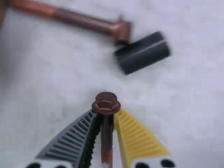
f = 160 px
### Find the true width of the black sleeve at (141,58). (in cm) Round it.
2 centimeters

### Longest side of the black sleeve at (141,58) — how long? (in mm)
38 millimeters

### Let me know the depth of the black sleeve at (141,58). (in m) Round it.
0.12 meters

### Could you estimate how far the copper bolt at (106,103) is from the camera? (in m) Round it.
0.12 meters

